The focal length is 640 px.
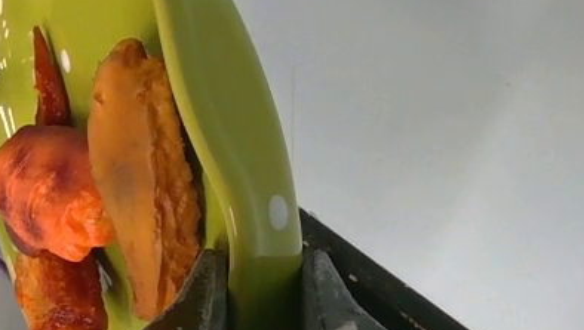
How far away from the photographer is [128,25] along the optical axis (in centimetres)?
17.0

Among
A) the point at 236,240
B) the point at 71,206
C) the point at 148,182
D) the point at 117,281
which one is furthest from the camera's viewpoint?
the point at 117,281

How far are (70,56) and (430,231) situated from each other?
18.7 centimetres

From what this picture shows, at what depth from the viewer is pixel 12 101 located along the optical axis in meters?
0.237

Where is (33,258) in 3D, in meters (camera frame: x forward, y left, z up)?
(0.192, 0.080, -0.029)

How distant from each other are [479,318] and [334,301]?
0.210m

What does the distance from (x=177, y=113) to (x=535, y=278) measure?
194 millimetres

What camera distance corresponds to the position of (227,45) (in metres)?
0.125

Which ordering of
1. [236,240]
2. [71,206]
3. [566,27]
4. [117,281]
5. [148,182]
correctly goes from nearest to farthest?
[236,240] → [148,182] → [71,206] → [117,281] → [566,27]

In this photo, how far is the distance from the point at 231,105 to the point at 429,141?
0.652ft

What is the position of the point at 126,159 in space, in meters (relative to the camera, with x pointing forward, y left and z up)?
(0.146, 0.038, 0.001)

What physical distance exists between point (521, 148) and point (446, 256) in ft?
0.211

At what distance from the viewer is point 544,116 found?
0.864 ft

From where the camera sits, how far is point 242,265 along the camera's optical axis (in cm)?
11.4

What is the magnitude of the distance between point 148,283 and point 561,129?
185mm

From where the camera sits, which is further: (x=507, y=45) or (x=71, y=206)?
(x=507, y=45)

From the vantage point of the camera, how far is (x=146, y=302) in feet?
0.485

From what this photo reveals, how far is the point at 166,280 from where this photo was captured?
142mm

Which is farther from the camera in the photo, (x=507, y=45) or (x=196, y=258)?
(x=507, y=45)

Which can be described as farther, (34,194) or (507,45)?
(507,45)

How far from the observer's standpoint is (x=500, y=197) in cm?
28.1

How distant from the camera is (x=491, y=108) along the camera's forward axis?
28.0 cm

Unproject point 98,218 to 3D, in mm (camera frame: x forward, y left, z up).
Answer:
(168, 52, -14)
